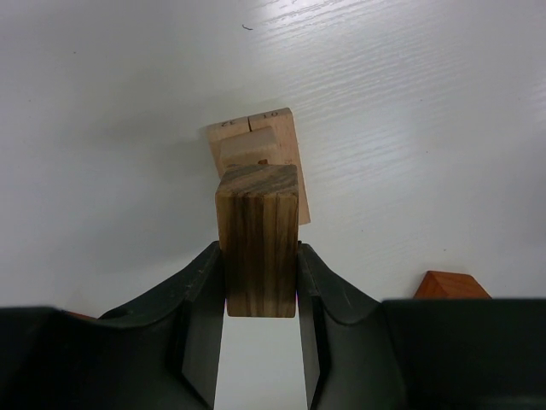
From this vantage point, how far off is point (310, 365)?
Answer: Around 0.092 meters
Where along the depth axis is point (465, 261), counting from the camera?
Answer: Around 0.273 meters
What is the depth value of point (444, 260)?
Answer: Around 0.270 meters
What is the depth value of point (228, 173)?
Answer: Around 0.130 meters
